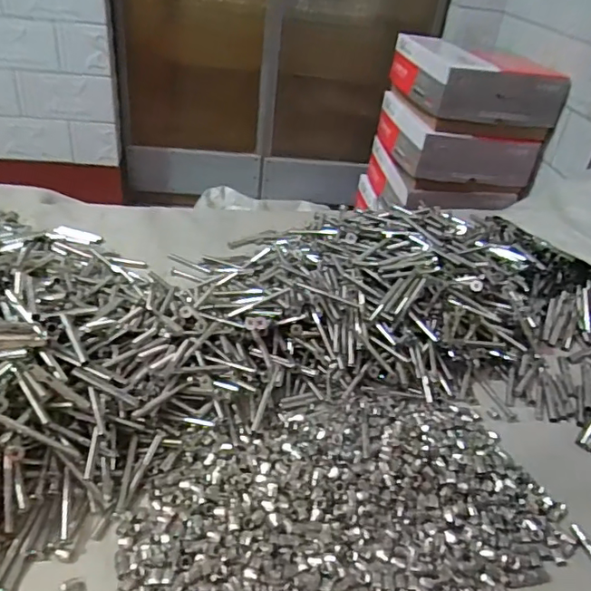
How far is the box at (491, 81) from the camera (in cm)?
135.5
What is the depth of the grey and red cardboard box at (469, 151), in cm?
143.1
